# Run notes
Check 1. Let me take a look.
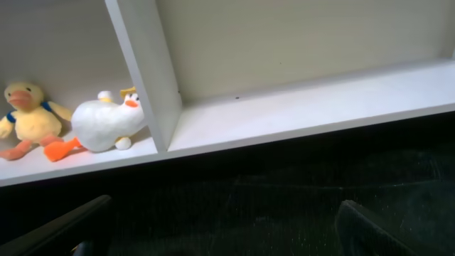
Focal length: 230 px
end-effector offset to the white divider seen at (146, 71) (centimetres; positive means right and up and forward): -10.5, 0.0, 21.8
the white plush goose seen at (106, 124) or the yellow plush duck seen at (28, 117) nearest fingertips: white plush goose
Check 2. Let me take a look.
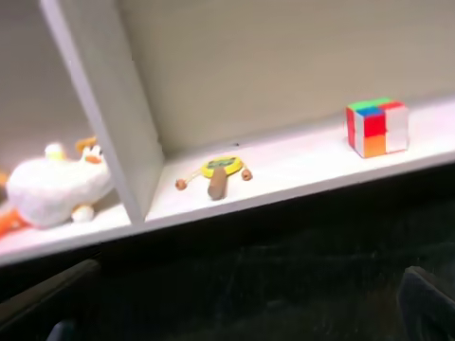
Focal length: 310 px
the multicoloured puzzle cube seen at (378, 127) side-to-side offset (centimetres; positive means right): 13.3
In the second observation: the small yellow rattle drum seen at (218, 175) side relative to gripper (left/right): left
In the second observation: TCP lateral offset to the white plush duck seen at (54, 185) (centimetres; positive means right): -20.2
